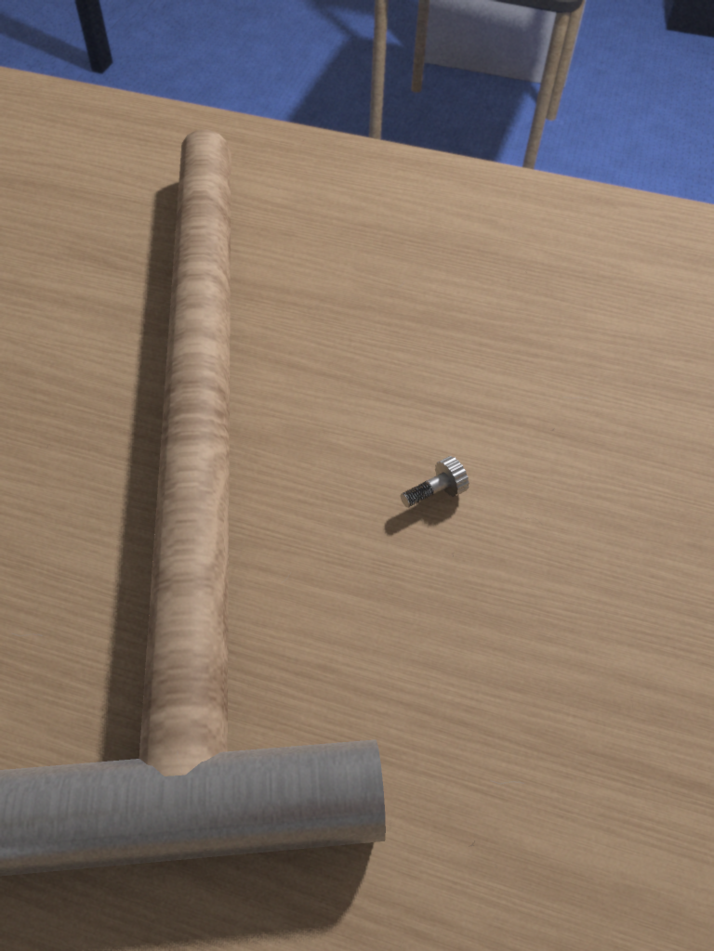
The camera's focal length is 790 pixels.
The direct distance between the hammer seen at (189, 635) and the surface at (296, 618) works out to 43 millimetres.
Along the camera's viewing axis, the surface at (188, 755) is 214 millimetres out.
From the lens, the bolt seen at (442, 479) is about 289 millimetres away.
